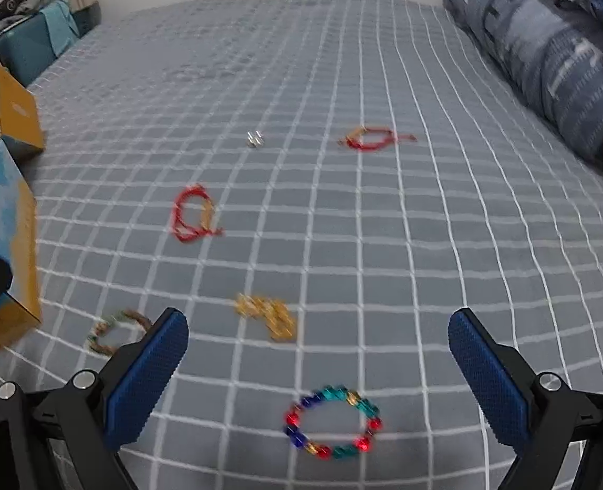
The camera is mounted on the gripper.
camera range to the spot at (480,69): 63.9 cm
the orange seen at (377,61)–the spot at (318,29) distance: not in frame
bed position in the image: (365,248)
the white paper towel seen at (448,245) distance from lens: not in the image
